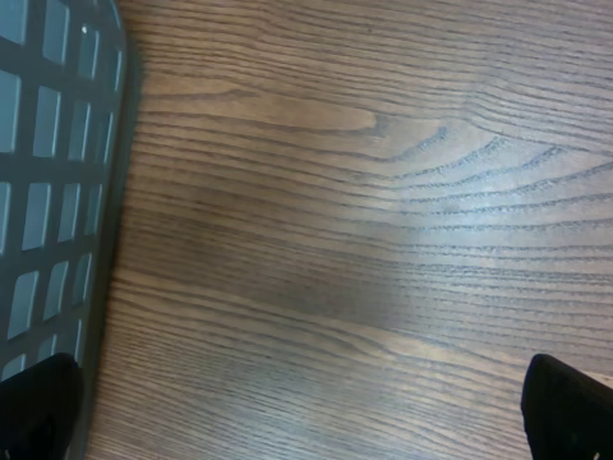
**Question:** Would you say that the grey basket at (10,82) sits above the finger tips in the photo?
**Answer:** Yes

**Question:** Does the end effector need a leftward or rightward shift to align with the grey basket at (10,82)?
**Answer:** Left

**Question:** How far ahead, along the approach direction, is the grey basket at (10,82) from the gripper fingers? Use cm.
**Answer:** 7.5 cm

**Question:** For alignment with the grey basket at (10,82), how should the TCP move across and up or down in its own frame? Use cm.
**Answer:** Left by 9.6 cm / up by 5.6 cm

